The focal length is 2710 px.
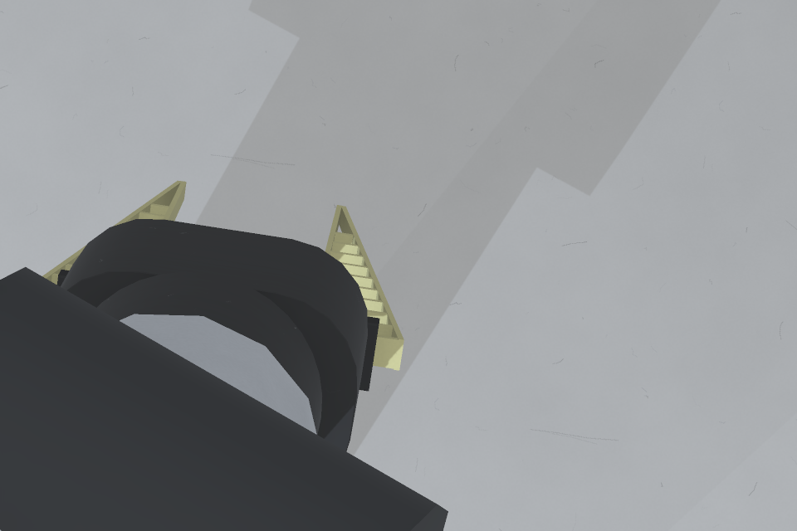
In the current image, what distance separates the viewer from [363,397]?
100.7 cm

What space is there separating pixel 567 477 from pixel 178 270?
14.06 inches

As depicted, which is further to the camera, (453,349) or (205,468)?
(453,349)

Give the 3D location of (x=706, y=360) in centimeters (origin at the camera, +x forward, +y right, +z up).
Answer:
(101.2, 11.5, -3.5)

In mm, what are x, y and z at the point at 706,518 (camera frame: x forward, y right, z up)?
(990, 112, -93)

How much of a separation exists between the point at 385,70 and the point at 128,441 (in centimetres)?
54.2

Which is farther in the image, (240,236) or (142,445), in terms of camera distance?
(240,236)

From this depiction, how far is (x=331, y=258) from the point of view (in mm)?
705

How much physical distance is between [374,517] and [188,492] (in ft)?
0.12

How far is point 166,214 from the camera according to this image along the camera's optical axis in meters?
0.80

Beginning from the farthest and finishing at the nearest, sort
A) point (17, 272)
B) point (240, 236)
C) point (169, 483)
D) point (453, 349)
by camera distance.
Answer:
point (453, 349) → point (240, 236) → point (17, 272) → point (169, 483)

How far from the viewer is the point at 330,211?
1.03 m

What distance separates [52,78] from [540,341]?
0.22 meters

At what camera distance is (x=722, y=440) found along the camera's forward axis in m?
1.00

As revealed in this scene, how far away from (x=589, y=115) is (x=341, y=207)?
0.23 meters

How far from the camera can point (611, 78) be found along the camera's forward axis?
105.3cm

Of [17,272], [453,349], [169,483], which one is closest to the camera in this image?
[169,483]

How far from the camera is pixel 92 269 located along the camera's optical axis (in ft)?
2.20

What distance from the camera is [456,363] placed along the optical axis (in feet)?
3.32

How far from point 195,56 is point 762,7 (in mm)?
223

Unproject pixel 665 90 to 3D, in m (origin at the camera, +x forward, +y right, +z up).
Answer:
(1.051, 0.103, 0.068)

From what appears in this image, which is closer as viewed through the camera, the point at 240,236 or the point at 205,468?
the point at 205,468

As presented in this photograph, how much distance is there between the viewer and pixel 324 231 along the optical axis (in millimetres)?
1031
